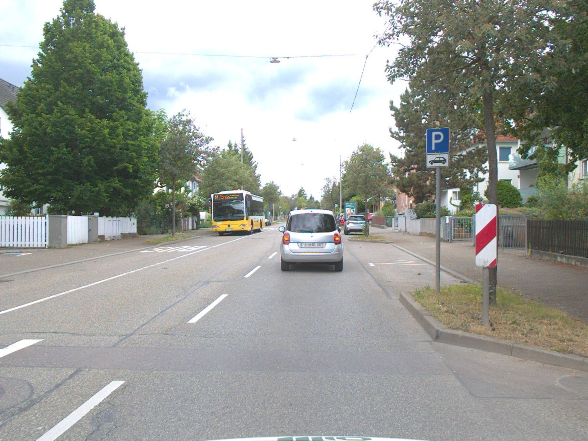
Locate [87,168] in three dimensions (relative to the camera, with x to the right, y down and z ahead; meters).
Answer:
(-10.14, -2.43, 29.13)

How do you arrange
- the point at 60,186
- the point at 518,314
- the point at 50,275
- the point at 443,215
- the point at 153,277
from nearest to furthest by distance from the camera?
the point at 518,314 < the point at 153,277 < the point at 50,275 < the point at 60,186 < the point at 443,215

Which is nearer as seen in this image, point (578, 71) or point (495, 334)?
point (495, 334)

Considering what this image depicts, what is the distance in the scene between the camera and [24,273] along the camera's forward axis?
52.4ft

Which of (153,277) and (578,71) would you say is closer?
(578,71)

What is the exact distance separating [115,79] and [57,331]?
23.4 metres

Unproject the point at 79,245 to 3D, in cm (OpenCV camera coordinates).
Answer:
(-928, 105, 2572)

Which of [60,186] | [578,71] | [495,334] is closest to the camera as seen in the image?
[495,334]

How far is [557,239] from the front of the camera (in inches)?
680

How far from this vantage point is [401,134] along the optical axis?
42.1 meters

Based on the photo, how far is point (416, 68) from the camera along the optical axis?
9.59 m

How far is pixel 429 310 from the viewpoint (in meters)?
8.43

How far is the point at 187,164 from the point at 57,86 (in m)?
8.47

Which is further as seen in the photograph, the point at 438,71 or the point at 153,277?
the point at 153,277

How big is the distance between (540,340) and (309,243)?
858 centimetres

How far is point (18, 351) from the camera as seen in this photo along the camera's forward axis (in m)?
6.56

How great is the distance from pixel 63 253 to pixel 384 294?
14852 millimetres

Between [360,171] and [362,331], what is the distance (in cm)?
2621

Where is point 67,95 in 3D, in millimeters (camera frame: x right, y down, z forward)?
(-10599, -5589, 27785)

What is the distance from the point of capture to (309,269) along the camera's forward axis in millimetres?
15449

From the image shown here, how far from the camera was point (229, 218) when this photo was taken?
138ft

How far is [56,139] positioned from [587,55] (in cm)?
2496

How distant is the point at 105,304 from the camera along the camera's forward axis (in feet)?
33.3
